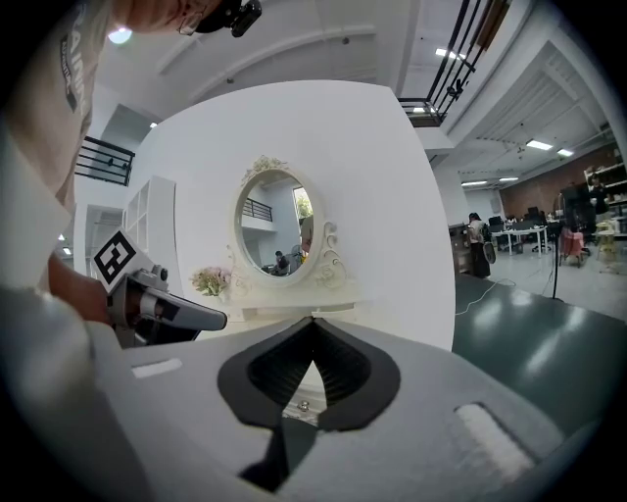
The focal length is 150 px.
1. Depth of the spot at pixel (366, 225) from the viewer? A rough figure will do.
66 cm.
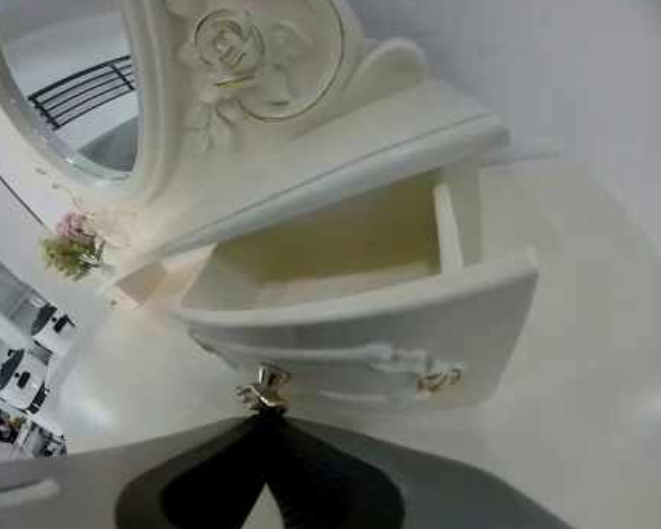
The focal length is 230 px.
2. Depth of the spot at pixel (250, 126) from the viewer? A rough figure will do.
20 cm.
